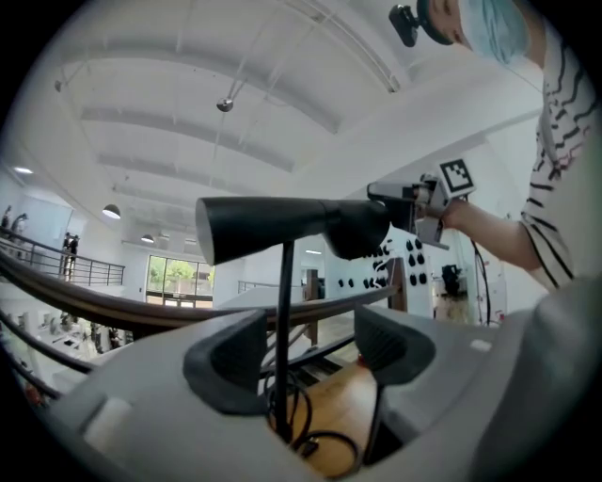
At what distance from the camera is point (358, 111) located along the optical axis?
73.00 inches

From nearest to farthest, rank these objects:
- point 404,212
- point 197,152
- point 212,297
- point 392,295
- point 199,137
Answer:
1. point 404,212
2. point 392,295
3. point 199,137
4. point 197,152
5. point 212,297

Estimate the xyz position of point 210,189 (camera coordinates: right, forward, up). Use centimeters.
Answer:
(-279.0, 353.0, 143.4)

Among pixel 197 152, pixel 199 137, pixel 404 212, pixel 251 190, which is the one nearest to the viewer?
pixel 404 212

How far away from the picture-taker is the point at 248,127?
7.282 ft

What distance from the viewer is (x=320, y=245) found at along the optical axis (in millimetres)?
4564

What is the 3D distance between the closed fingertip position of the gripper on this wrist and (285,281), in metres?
0.037

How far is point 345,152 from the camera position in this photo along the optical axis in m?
2.064

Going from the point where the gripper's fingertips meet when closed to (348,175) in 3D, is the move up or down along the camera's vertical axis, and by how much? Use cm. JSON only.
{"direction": "up", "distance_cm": 99.6}

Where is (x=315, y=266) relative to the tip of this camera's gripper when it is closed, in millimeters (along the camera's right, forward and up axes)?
(277, 4316, -827)

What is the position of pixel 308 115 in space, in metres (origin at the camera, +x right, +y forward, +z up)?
(0.023, 1.871, 2.010)

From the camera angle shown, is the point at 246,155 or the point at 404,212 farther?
the point at 246,155

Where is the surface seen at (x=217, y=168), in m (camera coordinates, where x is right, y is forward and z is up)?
(-2.258, 3.045, 1.810)

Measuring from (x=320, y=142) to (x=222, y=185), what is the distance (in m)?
2.912

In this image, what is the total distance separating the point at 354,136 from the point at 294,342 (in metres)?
3.468

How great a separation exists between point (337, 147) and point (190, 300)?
7.061 metres

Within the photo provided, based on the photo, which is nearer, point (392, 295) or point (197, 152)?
point (392, 295)

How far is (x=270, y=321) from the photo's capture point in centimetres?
41.2

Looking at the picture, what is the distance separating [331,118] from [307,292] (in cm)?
311.4

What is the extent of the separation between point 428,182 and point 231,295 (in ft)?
22.711

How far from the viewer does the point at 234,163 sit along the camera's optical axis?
9.789ft

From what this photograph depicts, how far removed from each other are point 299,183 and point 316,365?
3401 millimetres

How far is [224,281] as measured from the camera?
18.522ft

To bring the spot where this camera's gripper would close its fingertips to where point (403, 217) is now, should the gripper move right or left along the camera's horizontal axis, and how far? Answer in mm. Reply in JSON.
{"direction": "right", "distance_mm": 207}

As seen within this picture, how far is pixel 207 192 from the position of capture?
11.890 ft

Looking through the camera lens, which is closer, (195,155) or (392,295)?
(392,295)

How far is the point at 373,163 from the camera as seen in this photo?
1614mm
